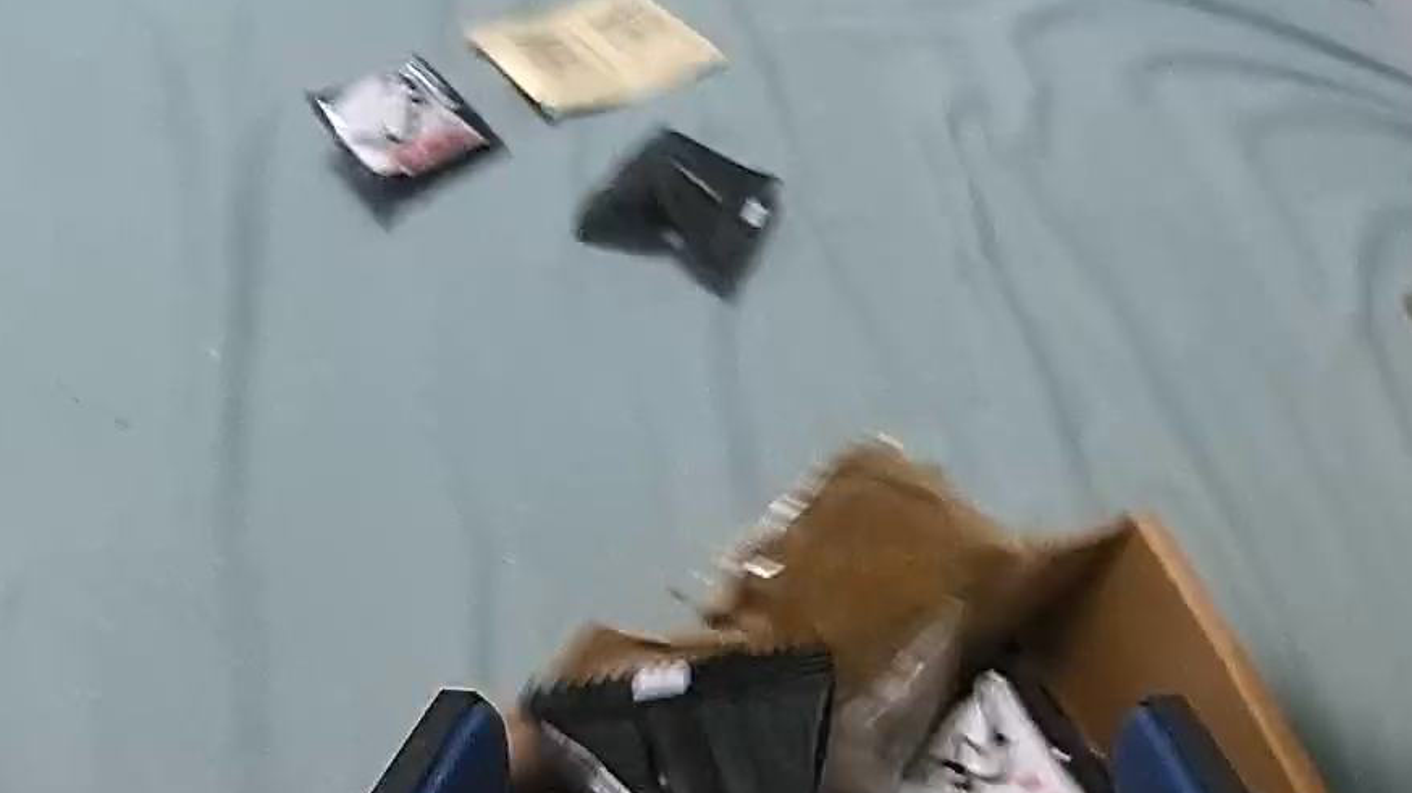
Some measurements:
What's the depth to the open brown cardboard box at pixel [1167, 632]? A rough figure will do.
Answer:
22 centimeters
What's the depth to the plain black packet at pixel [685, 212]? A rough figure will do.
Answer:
35 centimeters
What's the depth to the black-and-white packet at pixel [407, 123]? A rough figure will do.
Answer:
34 centimeters
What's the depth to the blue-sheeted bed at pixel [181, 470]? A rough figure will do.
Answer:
26 centimeters
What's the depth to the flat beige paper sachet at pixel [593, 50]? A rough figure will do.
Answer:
42 centimeters
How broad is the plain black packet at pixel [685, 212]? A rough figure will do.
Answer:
4 centimeters
